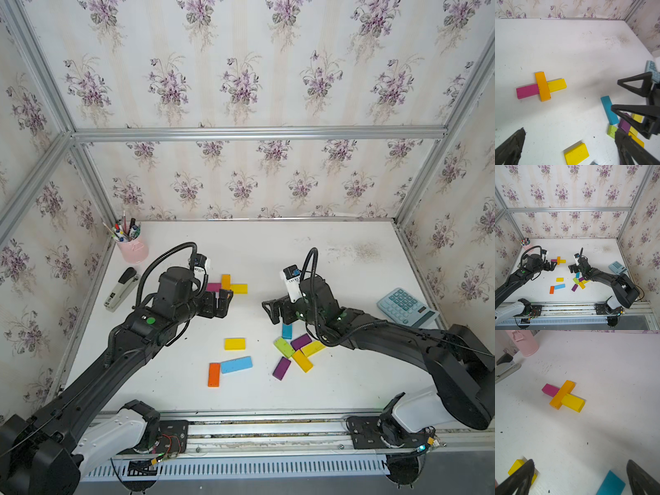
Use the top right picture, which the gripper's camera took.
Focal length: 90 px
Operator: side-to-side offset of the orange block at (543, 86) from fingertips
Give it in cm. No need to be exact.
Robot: Left 8 cm.
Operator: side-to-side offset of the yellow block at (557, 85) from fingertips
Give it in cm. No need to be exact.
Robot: Left 4 cm.
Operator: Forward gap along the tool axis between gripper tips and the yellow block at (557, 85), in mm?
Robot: 207 mm.
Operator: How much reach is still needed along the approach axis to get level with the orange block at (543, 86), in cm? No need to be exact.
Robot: 19 cm.
